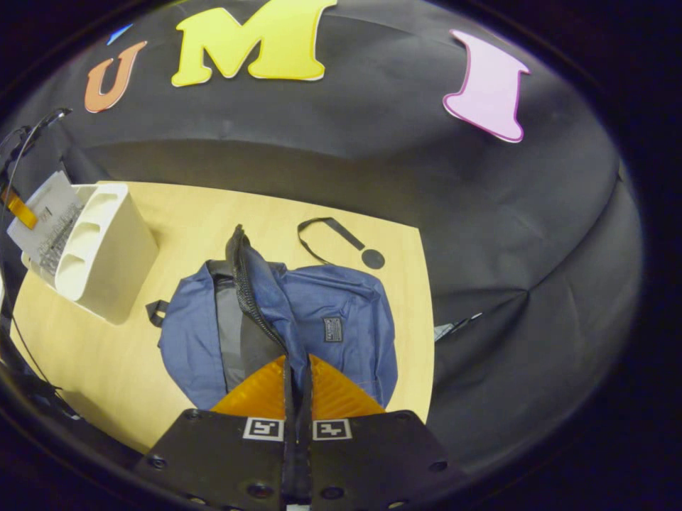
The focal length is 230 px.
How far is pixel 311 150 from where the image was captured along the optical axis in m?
0.46

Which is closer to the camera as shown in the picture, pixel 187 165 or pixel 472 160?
pixel 472 160

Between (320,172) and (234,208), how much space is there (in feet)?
0.80

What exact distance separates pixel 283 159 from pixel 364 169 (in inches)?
7.24

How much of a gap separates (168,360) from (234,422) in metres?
0.35

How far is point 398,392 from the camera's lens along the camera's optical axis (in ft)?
1.19

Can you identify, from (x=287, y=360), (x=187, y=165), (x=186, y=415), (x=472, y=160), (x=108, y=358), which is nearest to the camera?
(x=186, y=415)

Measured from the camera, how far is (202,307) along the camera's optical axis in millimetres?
344

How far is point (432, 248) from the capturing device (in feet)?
2.13

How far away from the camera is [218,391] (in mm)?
267

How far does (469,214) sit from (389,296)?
0.32m

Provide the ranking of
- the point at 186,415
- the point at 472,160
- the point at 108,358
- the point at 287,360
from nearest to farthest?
the point at 186,415
the point at 287,360
the point at 108,358
the point at 472,160

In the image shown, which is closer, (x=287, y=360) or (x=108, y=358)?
(x=287, y=360)

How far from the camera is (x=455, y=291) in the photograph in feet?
2.49

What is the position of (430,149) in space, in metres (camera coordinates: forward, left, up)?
(0.420, -0.195, 0.251)

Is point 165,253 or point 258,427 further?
point 165,253

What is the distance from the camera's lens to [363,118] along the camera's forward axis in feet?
1.26

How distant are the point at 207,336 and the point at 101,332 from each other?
273mm

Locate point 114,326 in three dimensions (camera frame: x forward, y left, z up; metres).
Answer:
(0.280, 0.448, -0.154)

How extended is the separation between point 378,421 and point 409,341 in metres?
0.41

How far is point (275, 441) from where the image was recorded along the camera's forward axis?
51 millimetres

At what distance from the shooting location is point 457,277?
70.6 centimetres

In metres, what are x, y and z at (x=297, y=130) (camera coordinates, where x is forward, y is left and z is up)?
(0.421, 0.075, 0.298)
